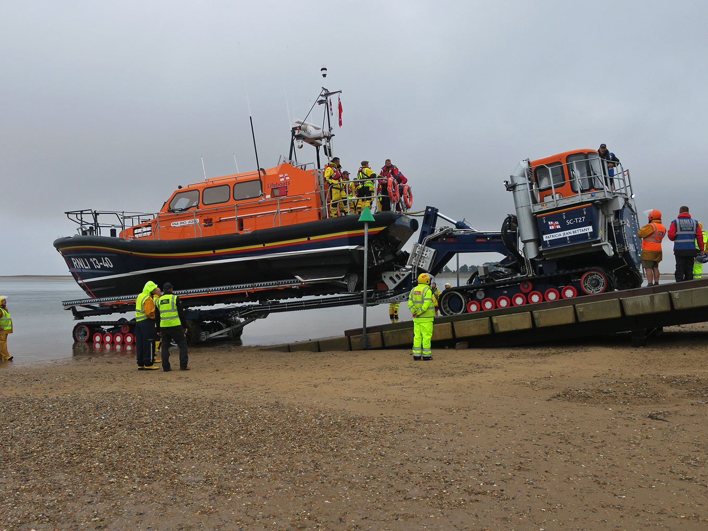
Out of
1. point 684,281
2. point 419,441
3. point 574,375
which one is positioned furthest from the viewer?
point 684,281

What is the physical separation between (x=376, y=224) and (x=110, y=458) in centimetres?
711

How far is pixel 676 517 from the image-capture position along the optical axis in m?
2.52

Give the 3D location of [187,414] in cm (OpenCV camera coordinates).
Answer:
(-146, 130, 450)

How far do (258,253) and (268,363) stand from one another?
3.05m

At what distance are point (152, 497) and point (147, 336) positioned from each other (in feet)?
19.0

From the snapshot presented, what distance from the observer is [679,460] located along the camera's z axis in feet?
10.4

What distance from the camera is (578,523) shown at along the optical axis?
253 centimetres

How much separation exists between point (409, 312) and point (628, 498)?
1893 centimetres

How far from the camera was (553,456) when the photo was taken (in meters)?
3.34

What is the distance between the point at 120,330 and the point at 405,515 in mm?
11862

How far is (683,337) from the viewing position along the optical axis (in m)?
8.39

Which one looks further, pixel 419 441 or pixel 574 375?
pixel 574 375

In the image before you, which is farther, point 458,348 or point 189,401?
point 458,348

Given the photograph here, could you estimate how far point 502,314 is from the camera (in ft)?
28.1

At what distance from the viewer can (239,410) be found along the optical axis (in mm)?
4582

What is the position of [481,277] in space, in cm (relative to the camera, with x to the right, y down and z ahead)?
(242, 22, 971)

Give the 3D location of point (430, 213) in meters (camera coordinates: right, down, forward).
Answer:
(1.53, -1.03, 10.24)

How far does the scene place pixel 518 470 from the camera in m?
3.14

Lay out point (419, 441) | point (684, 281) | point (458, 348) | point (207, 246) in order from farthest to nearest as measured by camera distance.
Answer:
1. point (207, 246)
2. point (458, 348)
3. point (684, 281)
4. point (419, 441)

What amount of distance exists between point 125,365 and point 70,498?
21.4 feet

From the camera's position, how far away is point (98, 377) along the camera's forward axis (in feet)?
23.4

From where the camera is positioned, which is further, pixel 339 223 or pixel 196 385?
pixel 339 223
